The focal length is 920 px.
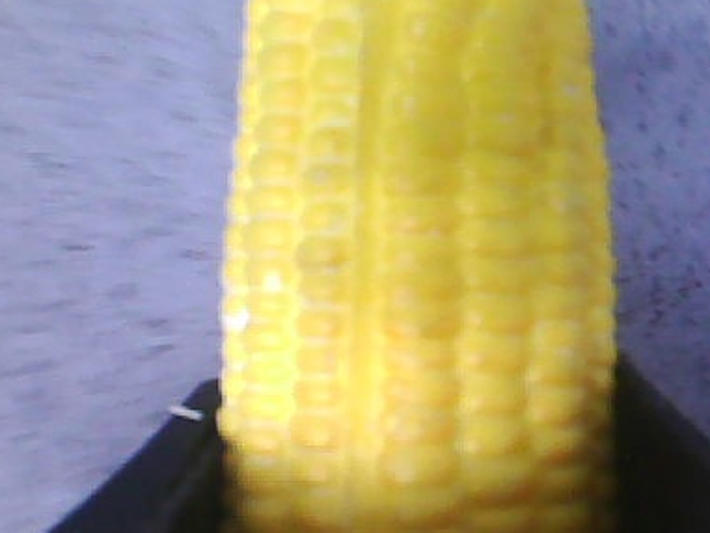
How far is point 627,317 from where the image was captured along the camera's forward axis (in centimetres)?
20.6

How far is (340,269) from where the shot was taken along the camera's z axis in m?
0.09

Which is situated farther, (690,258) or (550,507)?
(690,258)

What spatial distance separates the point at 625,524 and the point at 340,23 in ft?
0.19

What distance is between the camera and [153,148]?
0.21 metres

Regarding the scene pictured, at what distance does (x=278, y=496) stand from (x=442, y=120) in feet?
0.13

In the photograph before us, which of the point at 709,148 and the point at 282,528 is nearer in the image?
the point at 282,528

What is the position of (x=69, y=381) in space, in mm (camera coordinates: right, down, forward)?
(-61, 24, 205)

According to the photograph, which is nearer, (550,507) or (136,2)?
(550,507)

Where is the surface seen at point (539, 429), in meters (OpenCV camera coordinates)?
(0.019, 0.017, 0.096)

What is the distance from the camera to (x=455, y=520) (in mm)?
88

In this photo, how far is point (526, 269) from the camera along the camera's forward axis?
9.5 cm

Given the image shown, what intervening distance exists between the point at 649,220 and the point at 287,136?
134 millimetres

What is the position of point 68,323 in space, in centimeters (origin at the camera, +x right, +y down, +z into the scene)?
(-6.3, 1.2, 20.7)

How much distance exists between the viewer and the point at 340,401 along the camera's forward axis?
3.61 inches

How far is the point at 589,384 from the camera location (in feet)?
0.32

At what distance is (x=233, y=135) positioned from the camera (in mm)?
211

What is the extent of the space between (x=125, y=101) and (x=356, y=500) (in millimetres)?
147

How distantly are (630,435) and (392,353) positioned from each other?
27 mm

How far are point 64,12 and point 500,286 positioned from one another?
159mm

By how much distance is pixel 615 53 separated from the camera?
21.4cm
